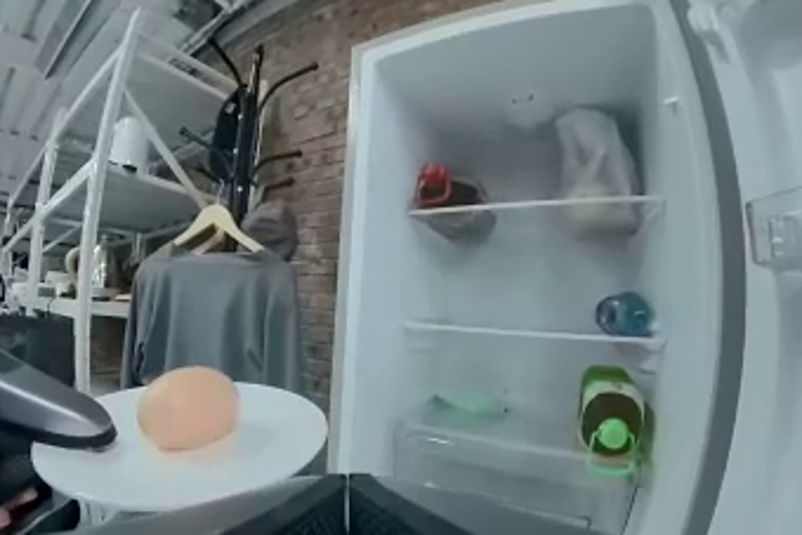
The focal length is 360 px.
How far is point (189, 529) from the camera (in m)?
0.070
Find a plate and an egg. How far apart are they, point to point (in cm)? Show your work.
Plate: pixel (258, 430), depth ≈ 18.5 cm
Egg: pixel (187, 406), depth ≈ 15.9 cm
Difference in the image plane ≈ 3.4 cm
Depth difference = 18.5 − 15.9 = 2.6 cm
Distance = √(difference in the image plane² + depth difference²) = √(3.4² + 2.6²) = 4.3 cm
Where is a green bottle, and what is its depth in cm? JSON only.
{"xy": [612, 415], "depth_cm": 41.2}
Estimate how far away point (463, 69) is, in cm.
49.8
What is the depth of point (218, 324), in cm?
76.9
